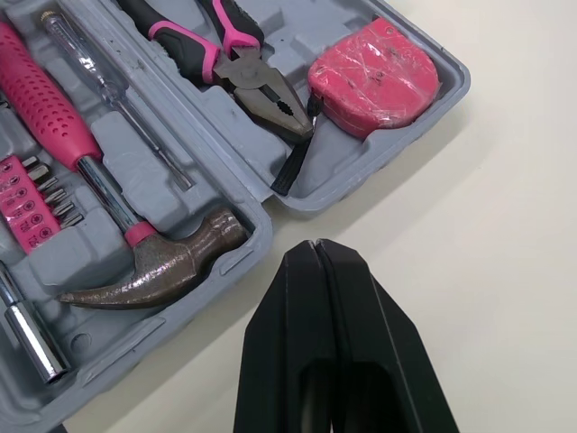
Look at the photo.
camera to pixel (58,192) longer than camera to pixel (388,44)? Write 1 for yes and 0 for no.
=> 0
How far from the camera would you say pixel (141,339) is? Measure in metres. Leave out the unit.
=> 0.13
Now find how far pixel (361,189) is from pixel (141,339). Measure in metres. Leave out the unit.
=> 0.11
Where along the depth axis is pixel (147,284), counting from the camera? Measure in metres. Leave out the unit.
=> 0.14
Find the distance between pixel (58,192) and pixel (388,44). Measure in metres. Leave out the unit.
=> 0.17
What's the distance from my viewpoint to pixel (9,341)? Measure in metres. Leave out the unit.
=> 0.14
